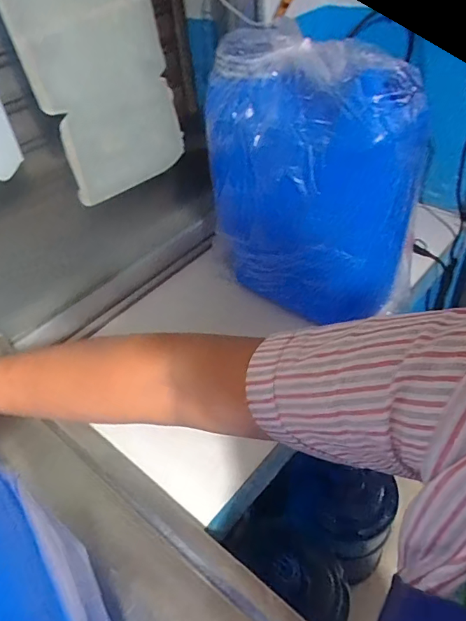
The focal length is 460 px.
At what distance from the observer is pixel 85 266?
102.7cm

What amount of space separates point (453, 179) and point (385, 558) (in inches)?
38.71

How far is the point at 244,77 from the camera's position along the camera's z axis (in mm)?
648

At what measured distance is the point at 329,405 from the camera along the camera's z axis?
0.916 ft

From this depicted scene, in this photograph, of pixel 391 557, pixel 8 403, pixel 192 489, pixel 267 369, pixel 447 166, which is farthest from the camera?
pixel 391 557

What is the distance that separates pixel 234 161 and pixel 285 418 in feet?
1.698

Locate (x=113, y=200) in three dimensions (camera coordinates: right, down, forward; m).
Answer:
(-0.244, -0.224, 0.938)

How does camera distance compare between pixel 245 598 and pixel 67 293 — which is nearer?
pixel 245 598

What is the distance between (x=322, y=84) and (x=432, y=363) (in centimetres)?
49.8

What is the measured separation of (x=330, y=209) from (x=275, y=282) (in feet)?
0.609

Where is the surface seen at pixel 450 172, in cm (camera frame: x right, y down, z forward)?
(43.8, -27.9, 93.2)

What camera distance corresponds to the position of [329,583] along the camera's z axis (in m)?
0.972

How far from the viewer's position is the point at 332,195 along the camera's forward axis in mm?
644

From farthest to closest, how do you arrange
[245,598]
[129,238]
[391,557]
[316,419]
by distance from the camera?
[391,557], [129,238], [245,598], [316,419]

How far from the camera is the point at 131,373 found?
38.0 cm

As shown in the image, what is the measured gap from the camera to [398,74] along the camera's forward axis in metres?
0.564

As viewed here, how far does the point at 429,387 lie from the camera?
23.2 centimetres

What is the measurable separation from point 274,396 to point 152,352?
11.9cm

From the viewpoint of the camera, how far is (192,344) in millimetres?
376

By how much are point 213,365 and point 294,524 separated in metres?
0.837

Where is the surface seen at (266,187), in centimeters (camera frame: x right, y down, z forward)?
(5.1, -18.7, 70.3)

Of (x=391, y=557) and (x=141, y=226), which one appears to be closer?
(x=141, y=226)

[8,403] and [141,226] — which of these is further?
[141,226]
